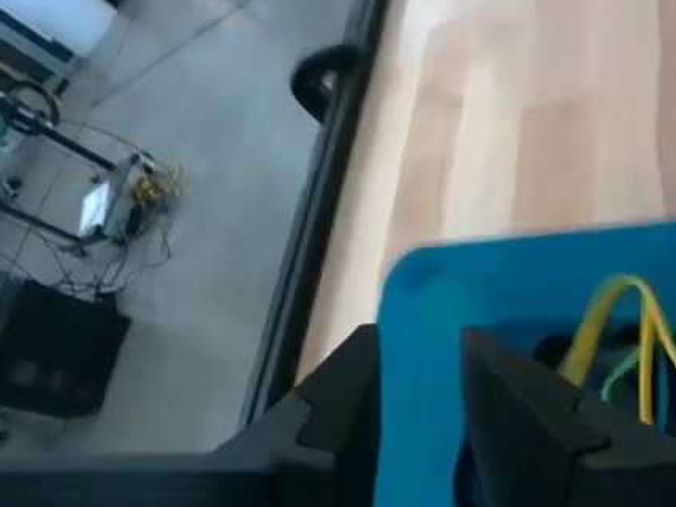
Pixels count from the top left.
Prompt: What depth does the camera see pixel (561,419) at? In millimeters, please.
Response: 64 mm

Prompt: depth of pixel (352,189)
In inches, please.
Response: 15.0 in

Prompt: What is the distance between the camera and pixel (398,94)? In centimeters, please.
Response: 39.4 cm

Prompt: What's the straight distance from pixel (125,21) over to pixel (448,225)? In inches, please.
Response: 231.1 in

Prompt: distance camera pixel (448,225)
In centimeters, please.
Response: 30.4 cm

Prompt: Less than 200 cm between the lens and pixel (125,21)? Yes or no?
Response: no

